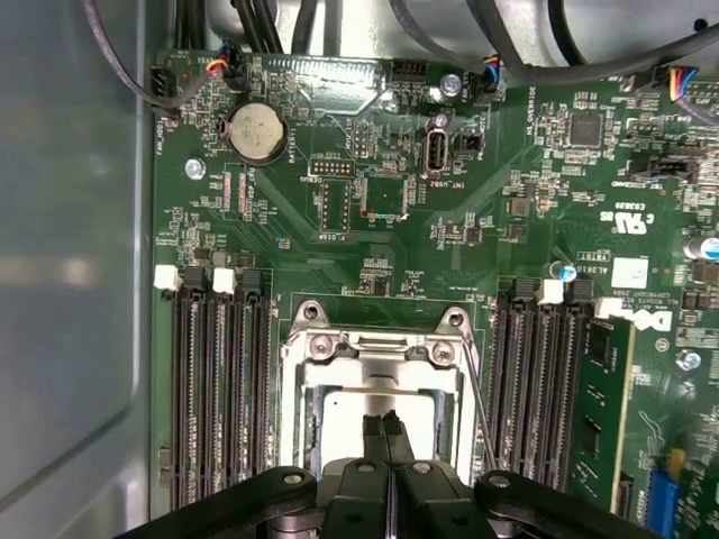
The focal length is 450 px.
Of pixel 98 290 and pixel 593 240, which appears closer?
pixel 98 290

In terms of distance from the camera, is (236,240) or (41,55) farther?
(236,240)

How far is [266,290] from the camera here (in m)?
0.171

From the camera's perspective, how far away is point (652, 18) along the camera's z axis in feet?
0.575

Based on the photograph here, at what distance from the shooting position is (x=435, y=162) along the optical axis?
6.14 inches

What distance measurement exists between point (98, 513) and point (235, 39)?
0.186 meters

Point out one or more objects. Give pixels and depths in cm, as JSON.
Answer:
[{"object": "green motherboard", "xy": [371, 225], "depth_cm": 17.0}, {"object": "cpu cover", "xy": [382, 381], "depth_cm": 16.8}]

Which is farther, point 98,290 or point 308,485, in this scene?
point 98,290

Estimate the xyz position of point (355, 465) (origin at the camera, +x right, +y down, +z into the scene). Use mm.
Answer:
(0, 48, 115)

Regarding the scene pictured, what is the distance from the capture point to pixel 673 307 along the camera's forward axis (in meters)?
0.172

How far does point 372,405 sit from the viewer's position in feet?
0.532

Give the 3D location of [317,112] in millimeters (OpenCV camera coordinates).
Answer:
(-15, -62, 166)

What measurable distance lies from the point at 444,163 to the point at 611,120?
7.0cm

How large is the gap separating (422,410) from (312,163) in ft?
0.334

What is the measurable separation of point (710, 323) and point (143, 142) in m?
0.228

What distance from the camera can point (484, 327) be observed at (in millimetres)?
173

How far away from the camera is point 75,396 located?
0.435 feet

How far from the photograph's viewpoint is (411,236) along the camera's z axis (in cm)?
17.0
